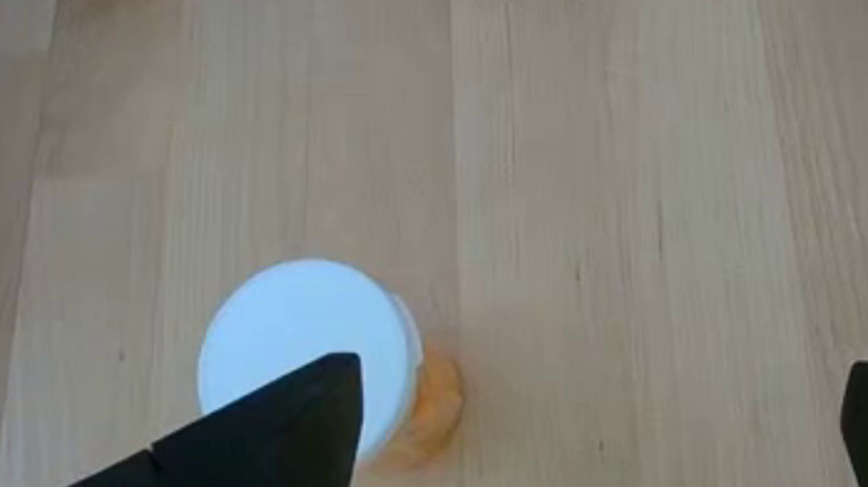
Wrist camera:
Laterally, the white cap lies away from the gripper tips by 5.6cm left.
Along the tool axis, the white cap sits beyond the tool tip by 5.6cm.
